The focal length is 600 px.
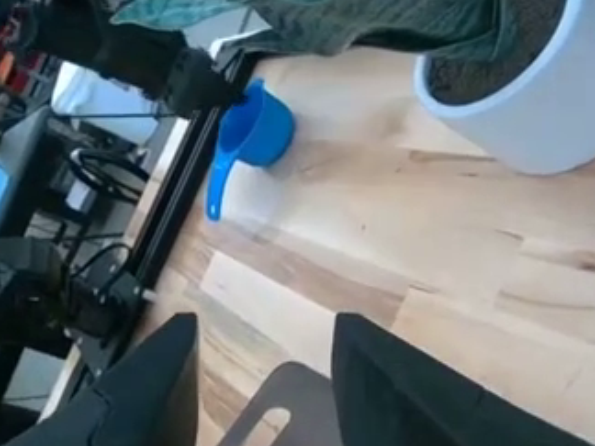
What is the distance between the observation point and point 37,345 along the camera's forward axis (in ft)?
3.452

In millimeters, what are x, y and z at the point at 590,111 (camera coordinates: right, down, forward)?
(141, -54, 315)

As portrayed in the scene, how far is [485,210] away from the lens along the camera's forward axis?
1.245 ft

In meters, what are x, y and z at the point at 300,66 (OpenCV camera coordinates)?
(0.001, -0.164, 0.641)

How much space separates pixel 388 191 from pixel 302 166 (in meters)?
0.127

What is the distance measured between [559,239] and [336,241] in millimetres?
175

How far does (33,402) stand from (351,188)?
0.828 metres

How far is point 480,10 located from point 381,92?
0.223 metres

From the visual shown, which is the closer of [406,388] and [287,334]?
[406,388]

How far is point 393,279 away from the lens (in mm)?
412

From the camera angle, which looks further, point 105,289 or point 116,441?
point 105,289

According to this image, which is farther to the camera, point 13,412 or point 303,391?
point 13,412

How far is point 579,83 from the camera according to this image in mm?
304

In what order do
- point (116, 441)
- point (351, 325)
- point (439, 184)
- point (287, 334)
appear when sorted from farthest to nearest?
point (287, 334) > point (439, 184) > point (351, 325) > point (116, 441)

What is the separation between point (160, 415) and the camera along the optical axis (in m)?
0.069

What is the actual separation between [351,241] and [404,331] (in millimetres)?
95

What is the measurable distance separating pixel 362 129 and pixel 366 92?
1.50 inches

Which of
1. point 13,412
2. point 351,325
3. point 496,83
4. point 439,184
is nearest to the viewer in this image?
point 351,325

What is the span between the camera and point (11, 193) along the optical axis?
1.027 m

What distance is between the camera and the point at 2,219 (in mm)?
1022

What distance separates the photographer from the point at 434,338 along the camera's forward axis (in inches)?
14.48

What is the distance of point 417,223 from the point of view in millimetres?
417

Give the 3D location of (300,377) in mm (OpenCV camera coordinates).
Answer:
(1, 85, 330)
